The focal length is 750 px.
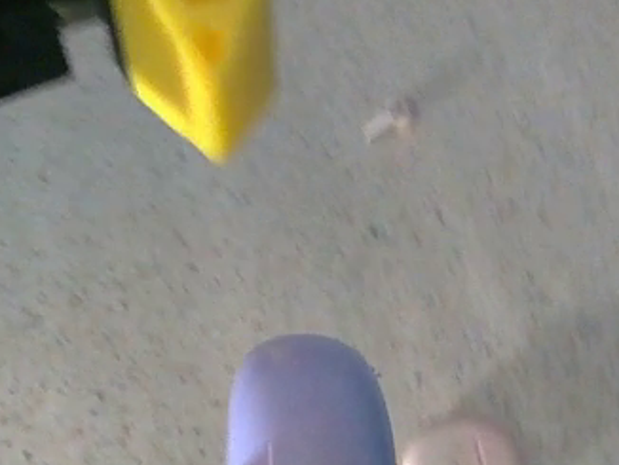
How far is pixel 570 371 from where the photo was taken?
33.0 centimetres

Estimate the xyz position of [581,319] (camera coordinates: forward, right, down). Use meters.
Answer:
(0.346, 0.127, 0.041)

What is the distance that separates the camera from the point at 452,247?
0.372 metres

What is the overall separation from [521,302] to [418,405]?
73mm

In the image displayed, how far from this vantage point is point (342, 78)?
0.443 metres

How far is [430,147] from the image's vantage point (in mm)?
410

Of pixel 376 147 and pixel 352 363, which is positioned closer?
pixel 352 363

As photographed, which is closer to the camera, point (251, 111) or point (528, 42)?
point (251, 111)

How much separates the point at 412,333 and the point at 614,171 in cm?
14.7

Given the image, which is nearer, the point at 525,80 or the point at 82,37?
the point at 525,80

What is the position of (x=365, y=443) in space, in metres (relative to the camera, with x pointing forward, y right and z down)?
(0.083, 0.006, 0.024)

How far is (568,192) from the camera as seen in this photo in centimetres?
38.9

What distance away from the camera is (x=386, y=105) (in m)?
0.429

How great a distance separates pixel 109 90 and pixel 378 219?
0.182m

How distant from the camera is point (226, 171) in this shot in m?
0.405

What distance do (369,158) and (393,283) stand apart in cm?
8.0

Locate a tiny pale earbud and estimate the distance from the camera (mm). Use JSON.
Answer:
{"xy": [390, 124], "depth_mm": 417}

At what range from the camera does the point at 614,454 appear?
307 millimetres
